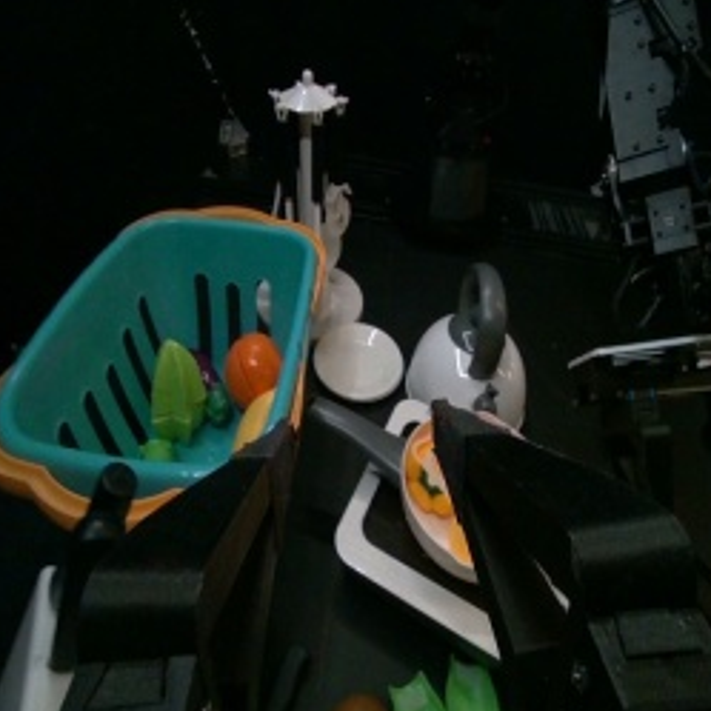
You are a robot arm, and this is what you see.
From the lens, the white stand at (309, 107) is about 38cm away.
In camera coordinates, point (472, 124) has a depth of 55cm.
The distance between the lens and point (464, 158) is 55cm.
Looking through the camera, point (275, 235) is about 35cm away.
